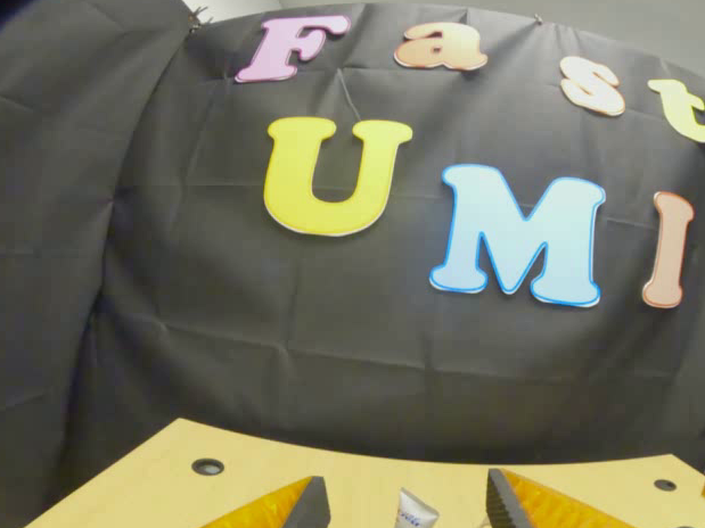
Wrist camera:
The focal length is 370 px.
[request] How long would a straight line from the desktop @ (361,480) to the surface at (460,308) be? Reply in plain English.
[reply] The real-world distance between the desktop @ (361,480) and the surface at (460,308) is approximately 49.4 cm.
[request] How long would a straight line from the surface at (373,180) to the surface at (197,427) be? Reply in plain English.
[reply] The real-world distance between the surface at (373,180) and the surface at (197,427) is approximately 78.6 cm.
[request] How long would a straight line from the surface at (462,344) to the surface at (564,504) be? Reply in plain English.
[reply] The real-world distance between the surface at (462,344) and the surface at (564,504) is approximately 75.5 cm.
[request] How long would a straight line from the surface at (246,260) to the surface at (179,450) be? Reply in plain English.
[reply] The real-world distance between the surface at (246,260) and the surface at (179,450) is approximately 53.2 cm.
